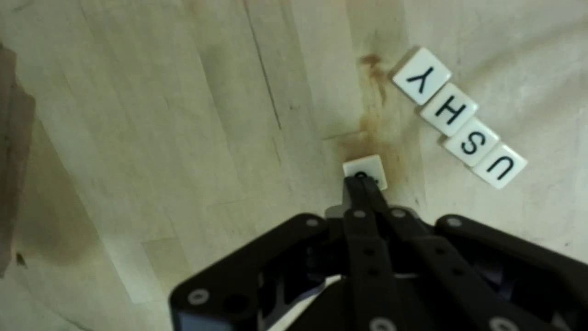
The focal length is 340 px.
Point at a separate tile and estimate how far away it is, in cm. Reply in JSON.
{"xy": [503, 163], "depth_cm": 16.0}
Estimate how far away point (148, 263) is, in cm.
20.3
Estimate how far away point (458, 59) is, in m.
0.149
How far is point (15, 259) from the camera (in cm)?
20.9
